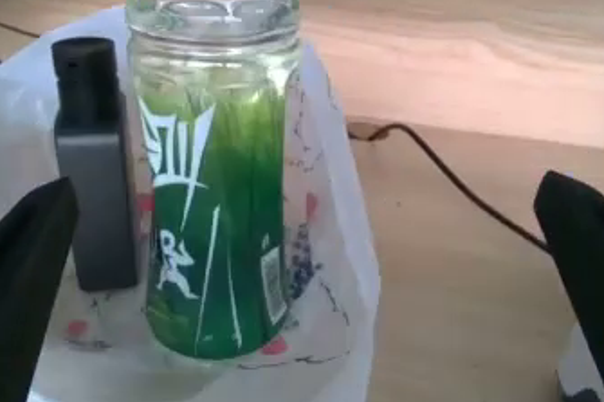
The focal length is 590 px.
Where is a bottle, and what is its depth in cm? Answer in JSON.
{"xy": [211, 2], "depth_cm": 16.0}
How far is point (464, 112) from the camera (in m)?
0.54
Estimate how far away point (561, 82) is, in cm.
50.2
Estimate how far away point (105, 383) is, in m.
0.27
